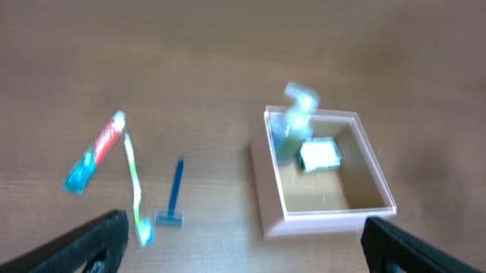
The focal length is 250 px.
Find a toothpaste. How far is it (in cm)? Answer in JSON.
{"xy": [86, 165], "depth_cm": 39.5}
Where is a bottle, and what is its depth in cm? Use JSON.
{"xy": [291, 127], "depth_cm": 40.4}
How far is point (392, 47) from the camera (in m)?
0.69
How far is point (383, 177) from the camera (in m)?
0.54
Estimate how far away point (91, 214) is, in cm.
36.9
